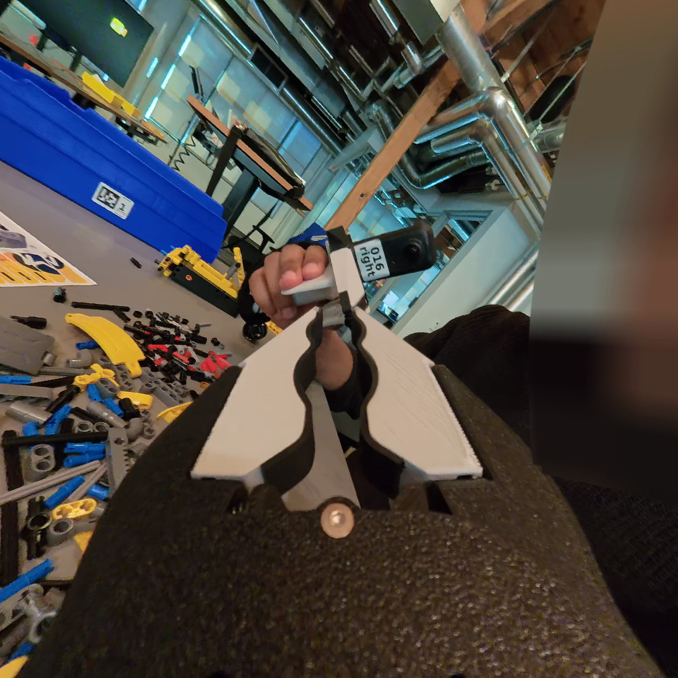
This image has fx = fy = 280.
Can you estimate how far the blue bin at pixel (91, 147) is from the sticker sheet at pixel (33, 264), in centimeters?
23 centimetres.
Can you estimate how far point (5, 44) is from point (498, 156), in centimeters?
340 centimetres.
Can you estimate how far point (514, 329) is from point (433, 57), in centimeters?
328 centimetres.
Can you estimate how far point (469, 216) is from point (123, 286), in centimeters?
400 centimetres.
